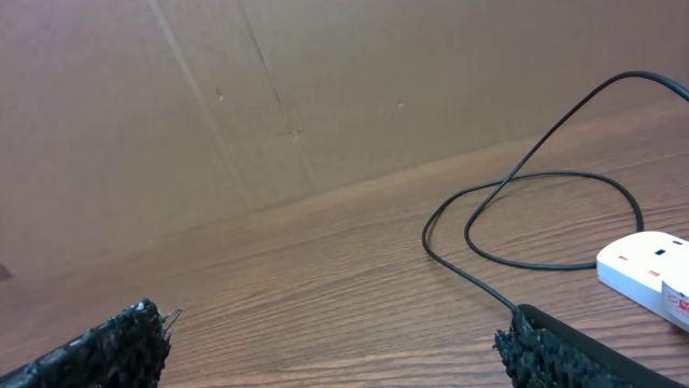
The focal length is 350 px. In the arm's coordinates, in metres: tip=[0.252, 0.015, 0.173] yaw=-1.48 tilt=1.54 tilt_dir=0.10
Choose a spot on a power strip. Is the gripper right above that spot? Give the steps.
Power strip: at (642, 262)
Going straight down, the gripper lands: below the image
Error right in the image ≈ 0.187 m
Error up in the image ≈ 0.147 m
Image right, in the arm's axes = (cos(yaw), sin(yaw)) = (cos(-1.48), sin(-1.48)) = (0.091, -0.996)
Image up, in the arm's axes = (-sin(yaw), cos(yaw)) = (0.996, 0.091)
Move = error right × image right + error up × image up = 0.187 × (0.091, -0.996) + 0.147 × (0.996, 0.091) = (0.163, -0.173) m
Goal = tip + move = (0.252, 0.015) + (0.163, -0.173) = (0.415, -0.158) m
Distance to move = √(0.163² + (-0.173)²) = 0.238 m
Lined up (within 0.02 m)? 0.238 ≥ 0.02, so no
